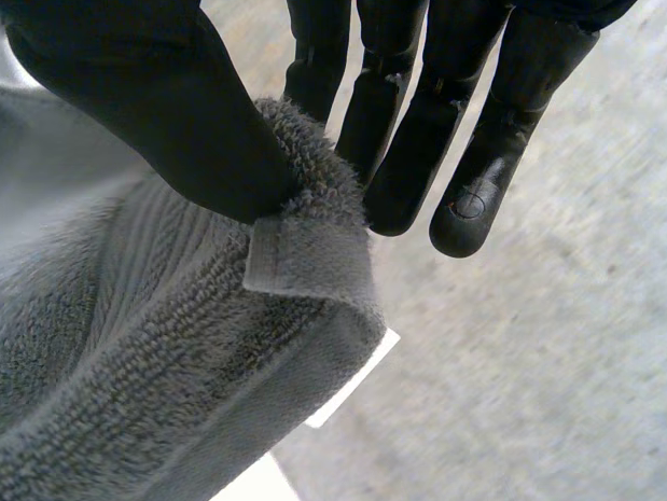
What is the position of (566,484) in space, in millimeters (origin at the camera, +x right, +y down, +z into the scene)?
(322, 324, 590)

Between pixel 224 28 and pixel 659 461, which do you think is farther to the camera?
pixel 224 28

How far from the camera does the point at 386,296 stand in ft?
2.27

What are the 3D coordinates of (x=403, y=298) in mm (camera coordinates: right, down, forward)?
(112, 77, 682)

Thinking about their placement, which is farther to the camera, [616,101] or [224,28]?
[224,28]

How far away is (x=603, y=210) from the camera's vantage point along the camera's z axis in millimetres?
623

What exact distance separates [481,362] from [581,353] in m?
0.14

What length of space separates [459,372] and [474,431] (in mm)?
86

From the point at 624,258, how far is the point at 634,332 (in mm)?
105

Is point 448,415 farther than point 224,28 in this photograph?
No

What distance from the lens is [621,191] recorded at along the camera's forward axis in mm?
621

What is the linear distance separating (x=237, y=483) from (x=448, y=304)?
15.74 inches

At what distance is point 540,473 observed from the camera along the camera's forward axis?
0.60 meters

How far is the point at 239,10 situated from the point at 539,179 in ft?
2.15

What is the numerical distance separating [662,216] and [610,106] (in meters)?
0.18

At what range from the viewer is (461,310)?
0.66m

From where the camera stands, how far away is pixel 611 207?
24.46 inches

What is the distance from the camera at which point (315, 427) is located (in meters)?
0.69

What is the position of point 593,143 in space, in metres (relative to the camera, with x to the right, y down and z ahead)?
(0.392, -0.161, 0.639)

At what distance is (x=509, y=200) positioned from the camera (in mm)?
660

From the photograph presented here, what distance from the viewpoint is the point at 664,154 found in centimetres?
61.3
